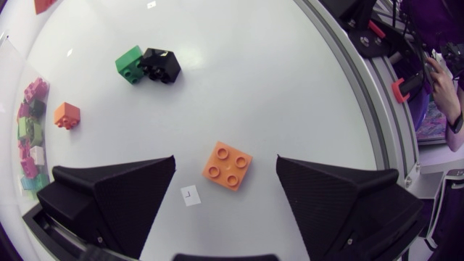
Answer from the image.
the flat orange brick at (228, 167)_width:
1.2 in
